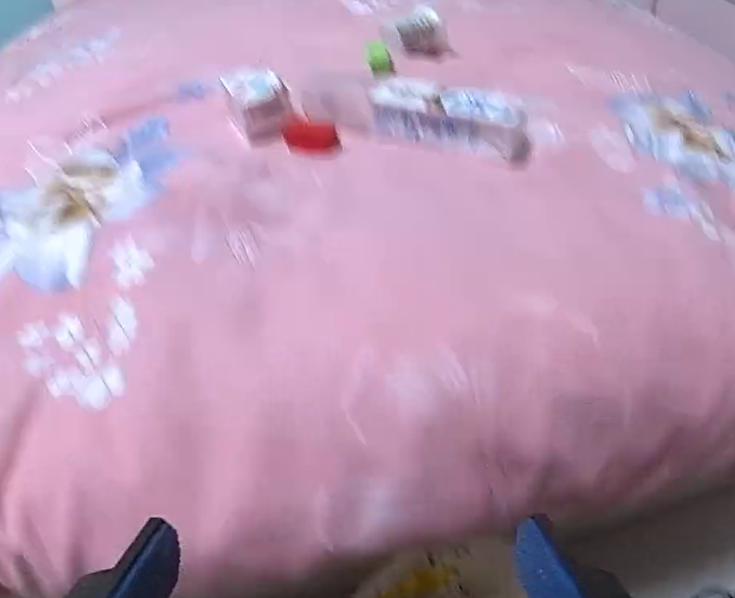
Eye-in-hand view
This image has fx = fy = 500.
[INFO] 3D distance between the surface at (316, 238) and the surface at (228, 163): 13.3 cm
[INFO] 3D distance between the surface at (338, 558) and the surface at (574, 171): 30.8 cm
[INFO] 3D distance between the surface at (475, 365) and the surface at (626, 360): 7.7 cm
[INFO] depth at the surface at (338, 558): 19.5 cm
